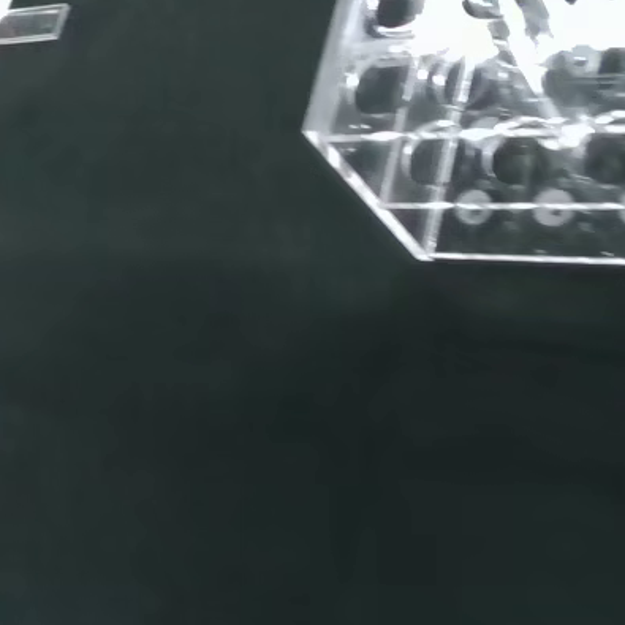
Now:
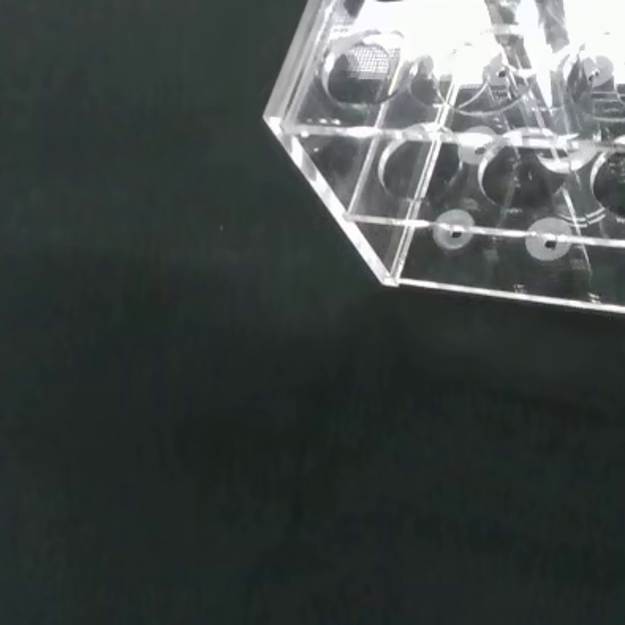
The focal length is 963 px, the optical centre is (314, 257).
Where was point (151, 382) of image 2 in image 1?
[230, 362]
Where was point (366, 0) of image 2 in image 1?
[377, 27]
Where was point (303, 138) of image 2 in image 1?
[336, 144]
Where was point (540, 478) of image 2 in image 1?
[563, 409]
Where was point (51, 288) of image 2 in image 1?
[137, 291]
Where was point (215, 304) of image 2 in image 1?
[278, 291]
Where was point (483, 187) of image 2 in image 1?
[493, 170]
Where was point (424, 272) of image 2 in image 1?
[453, 246]
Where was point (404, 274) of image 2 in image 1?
[437, 249]
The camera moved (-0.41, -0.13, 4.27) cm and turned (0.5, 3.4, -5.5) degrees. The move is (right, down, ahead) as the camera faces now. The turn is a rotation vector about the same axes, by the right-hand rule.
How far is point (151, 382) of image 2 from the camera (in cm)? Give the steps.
In image 1: (230, 362)
Lens distortion: small
With the camera's turn undone = (230, 362) rotated by (-0.5, -3.4, 5.5) degrees = (162, 360)
Disparity in y = 360 - 382 = -22 px
Pixels from centre = 360 - 257 = 103 px
Depth = (focal length × move down - pixels from centre × move ahead) / disparity = (963 × (-0.13) - 103 × 4.27) / (-22) = (-125.19 - 439.81) / (-22) = -565 / (-22) = 25.7 cm
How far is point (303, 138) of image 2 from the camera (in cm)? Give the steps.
In image 1: (336, 144)
Lens distortion: small
With the camera's turn undone = (336, 144) rotated by (-0.5, -3.4, 5.5) degrees = (289, 152)
Disparity in x = 289 - 303 = -14 px
Pixels from centre = 289 - 314 = -25 px
Depth = (focal length × move right - pixels from centre × move ahead) / disparity = (963 × (-0.41) - (-25) × 4.27) / (-14) = (-394.83 - (-106.75)) / (-14) = -288.08 / (-14) = 20.6 cm
